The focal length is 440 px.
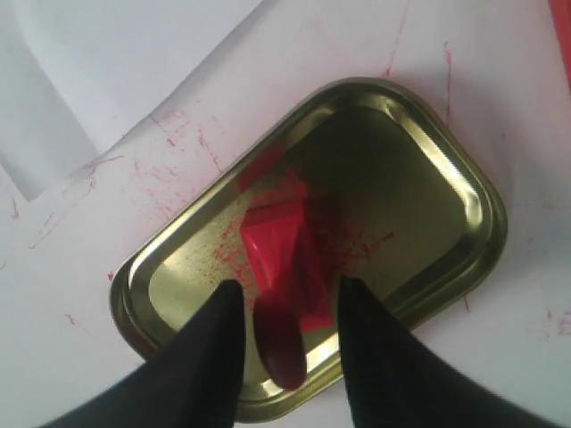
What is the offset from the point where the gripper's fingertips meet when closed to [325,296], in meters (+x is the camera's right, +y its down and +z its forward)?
(0.012, 0.003, 0.028)

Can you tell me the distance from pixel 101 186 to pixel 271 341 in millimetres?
84

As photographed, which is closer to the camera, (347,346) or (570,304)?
(347,346)

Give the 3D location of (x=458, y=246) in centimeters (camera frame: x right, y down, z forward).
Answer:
(6.1, 1.8, 15.4)

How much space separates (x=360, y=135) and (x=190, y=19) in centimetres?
6.5

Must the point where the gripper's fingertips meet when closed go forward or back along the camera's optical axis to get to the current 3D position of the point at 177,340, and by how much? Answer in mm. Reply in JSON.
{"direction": "back", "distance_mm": 34}

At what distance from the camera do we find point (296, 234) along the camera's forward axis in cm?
13.8

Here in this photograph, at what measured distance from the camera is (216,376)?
0.262 ft

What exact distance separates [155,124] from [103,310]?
0.254 ft

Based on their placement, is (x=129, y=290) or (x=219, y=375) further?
(x=129, y=290)

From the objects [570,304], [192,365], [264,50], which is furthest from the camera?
[570,304]

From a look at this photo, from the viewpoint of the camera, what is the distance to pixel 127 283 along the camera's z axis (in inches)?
6.40

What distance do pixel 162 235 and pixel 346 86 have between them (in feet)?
0.27

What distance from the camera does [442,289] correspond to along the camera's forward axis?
157 mm

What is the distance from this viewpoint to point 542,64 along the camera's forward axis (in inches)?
5.38

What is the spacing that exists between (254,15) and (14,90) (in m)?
0.08

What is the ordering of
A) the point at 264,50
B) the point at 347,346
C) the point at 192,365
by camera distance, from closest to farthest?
the point at 192,365 → the point at 347,346 → the point at 264,50

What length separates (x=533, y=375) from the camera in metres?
0.17

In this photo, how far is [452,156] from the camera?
0.14 metres

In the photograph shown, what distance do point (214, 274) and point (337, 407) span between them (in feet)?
0.25

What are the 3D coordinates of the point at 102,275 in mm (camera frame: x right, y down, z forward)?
(-68, 30, 166)

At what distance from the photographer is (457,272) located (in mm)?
155

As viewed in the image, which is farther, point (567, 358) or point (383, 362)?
point (567, 358)

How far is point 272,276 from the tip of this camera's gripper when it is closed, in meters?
0.02

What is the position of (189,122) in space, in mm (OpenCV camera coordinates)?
(-31, -24, 146)

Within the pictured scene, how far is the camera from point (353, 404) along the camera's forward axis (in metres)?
0.10

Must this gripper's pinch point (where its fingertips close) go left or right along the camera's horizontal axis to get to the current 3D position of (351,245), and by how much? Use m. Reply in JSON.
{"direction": "right", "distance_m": 0.022}
